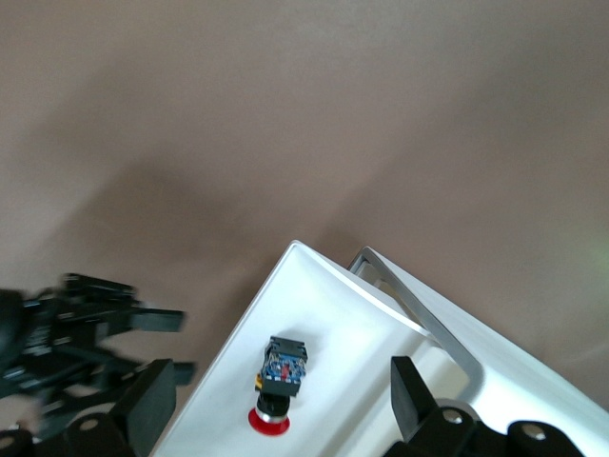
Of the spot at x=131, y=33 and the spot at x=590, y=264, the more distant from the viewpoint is the spot at x=590, y=264.
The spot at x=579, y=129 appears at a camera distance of 46.8 cm.
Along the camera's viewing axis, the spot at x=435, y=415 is 10.5 cm out.
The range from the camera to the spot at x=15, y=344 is 26.3 cm.
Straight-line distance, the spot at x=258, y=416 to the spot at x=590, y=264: 49.8 cm.
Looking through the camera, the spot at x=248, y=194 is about 45.1 cm away.
